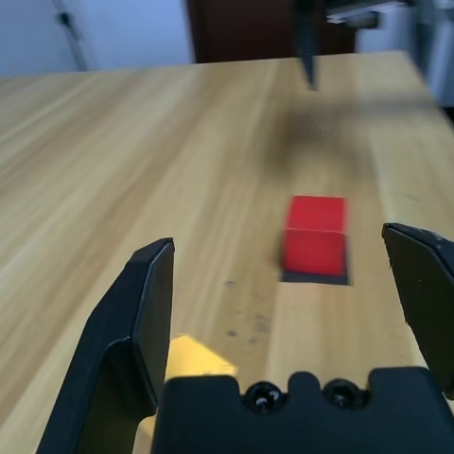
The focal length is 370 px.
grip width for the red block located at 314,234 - 38 mm
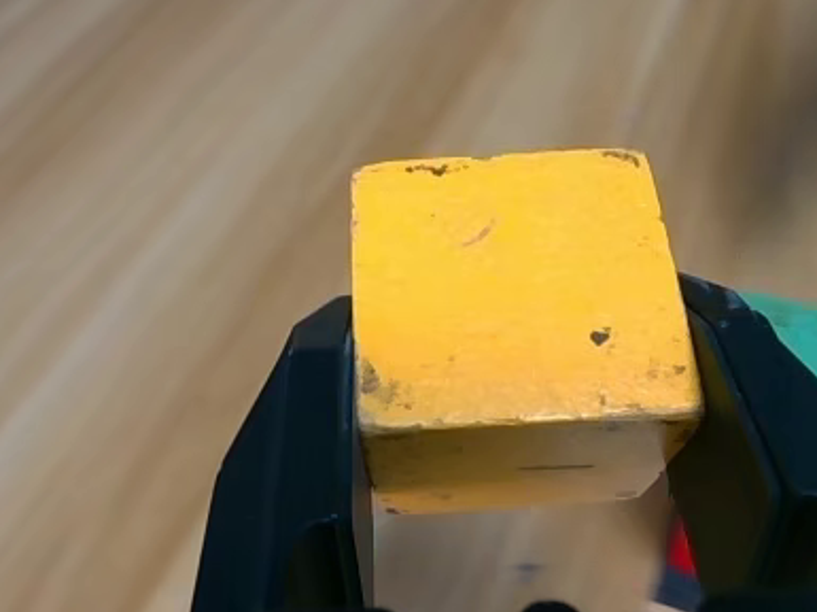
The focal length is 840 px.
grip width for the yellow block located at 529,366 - 41 mm
